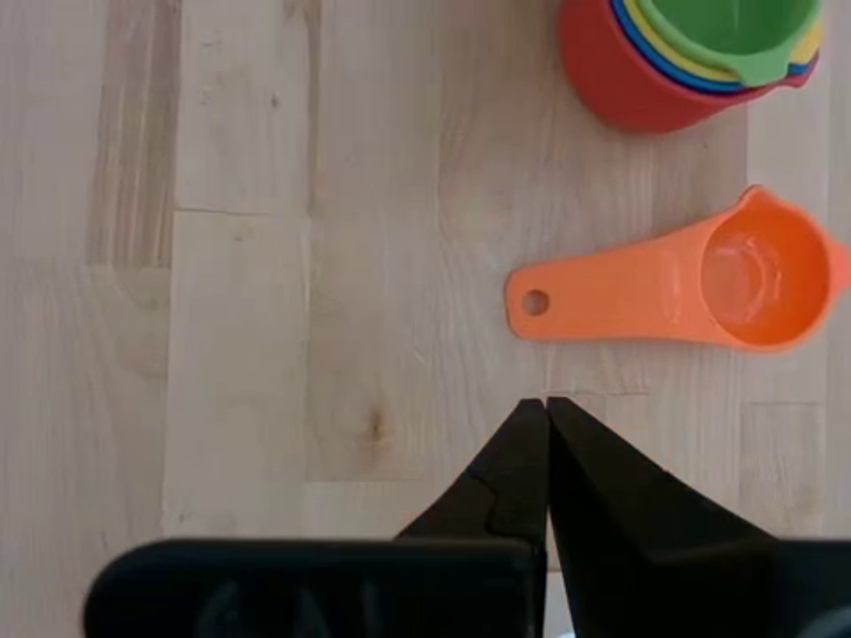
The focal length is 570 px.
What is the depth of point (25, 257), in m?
0.189
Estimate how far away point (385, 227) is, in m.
0.218
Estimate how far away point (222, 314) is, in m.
0.204
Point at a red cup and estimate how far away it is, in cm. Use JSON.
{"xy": [637, 100], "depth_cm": 20.8}
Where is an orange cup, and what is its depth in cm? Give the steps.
Pixel: (736, 282)
Endpoints: (566, 339), (838, 243)
Size in pixels = sqrt((838 - 566)**2 + (339 - 243)**2) = 288 px
Actual size ~ 11.5 cm
Depth = focal length * actual size / size in pixels = 570 * 11.5 / 288 = 22.8 cm
